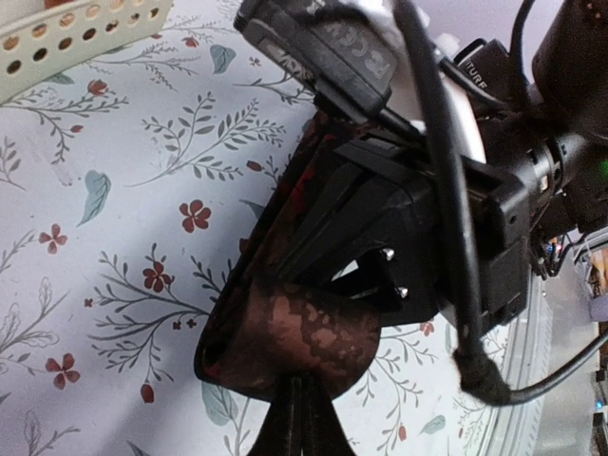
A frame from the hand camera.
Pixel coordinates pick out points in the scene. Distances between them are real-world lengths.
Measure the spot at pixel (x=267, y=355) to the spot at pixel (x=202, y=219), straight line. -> 89 mm.
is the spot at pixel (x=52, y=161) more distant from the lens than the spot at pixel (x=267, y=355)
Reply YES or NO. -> YES.
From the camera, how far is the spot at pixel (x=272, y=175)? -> 185 mm.
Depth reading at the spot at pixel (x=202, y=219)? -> 152 mm.
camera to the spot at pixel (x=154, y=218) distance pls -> 139 mm.
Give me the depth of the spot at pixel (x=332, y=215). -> 122 mm.
